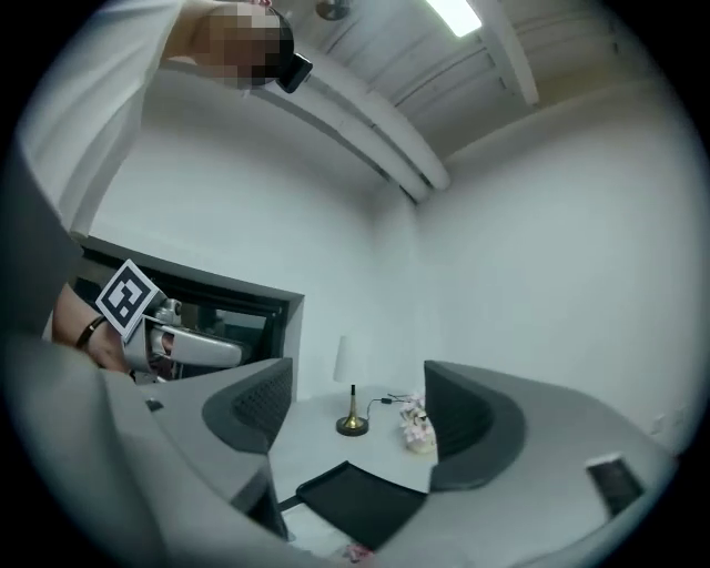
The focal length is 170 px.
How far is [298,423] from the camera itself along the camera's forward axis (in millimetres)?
531

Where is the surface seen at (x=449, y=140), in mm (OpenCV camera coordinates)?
(826, -1261, 1117)

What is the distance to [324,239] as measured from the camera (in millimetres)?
1170

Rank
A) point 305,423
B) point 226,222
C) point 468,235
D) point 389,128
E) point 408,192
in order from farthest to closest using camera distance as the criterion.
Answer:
1. point 408,192
2. point 468,235
3. point 389,128
4. point 226,222
5. point 305,423

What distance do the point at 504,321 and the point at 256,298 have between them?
5.090ft

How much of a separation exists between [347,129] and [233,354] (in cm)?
128.9

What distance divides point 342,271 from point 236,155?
111.9 cm

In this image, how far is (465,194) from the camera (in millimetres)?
1101

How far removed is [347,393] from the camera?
0.943 m

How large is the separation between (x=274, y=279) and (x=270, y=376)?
0.906m

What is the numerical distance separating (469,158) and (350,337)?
167.7 cm

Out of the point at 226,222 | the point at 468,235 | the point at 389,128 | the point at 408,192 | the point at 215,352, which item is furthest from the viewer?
the point at 408,192

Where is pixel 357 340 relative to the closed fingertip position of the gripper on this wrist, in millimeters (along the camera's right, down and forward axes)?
(8, 163, 488)

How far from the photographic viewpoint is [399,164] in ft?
3.692

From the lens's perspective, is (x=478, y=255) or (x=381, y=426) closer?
(x=381, y=426)

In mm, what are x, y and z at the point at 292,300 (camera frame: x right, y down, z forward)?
(-440, 128, 1085)

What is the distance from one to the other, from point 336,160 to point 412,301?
1.366 meters

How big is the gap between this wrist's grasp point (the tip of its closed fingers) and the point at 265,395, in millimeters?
57

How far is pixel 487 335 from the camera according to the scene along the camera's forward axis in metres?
0.840

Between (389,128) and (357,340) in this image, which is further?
(389,128)

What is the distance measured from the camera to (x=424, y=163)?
1.069 m

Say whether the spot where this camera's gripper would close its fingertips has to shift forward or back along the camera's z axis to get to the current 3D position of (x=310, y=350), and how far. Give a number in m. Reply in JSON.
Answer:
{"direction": "forward", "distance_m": 0.790}

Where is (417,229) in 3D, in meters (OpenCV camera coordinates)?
(0.514, -0.445, 1.346)

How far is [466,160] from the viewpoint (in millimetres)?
1105

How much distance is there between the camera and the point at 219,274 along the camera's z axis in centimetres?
67.8

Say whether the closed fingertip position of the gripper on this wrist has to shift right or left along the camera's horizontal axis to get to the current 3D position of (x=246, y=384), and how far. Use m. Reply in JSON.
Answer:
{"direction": "left", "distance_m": 0.037}

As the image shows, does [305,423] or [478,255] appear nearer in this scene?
[305,423]
